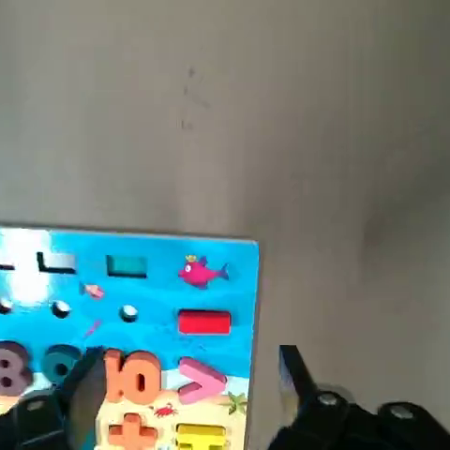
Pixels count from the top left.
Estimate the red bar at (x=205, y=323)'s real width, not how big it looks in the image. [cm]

1.5

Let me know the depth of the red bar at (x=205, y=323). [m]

0.226

